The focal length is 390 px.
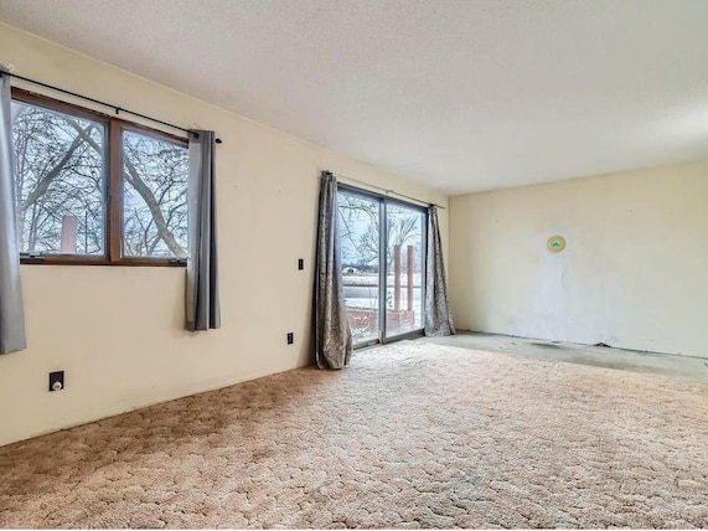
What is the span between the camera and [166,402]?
9.28 ft

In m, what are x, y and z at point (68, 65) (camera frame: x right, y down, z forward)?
(-1.75, -1.23, 2.40)

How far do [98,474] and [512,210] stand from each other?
226 inches

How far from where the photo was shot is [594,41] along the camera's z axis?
85.6 inches

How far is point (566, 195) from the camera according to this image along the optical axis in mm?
5391

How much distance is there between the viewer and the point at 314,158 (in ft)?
13.5

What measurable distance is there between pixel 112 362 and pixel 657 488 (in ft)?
10.2

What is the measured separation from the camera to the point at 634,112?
3.13 metres

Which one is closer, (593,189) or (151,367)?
(151,367)

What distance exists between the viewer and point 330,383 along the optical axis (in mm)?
3362

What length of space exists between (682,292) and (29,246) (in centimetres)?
624

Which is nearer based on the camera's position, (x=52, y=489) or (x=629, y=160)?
(x=52, y=489)

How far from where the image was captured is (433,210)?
19.5ft

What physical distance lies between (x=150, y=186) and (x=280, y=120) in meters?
1.27

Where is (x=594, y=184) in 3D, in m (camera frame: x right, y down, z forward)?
(3.24, -1.09, 5.16)

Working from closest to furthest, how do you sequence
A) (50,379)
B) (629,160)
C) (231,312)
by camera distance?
(50,379) → (231,312) → (629,160)

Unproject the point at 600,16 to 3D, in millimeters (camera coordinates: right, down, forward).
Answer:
(1263, -1272, 1961)

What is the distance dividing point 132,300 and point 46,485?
3.93ft

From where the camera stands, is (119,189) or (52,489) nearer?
(52,489)

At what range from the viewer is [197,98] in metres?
3.04

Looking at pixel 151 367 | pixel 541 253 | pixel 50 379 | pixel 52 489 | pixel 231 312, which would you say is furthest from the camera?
pixel 541 253

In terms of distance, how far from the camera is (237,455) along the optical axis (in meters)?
2.04

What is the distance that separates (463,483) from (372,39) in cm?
237
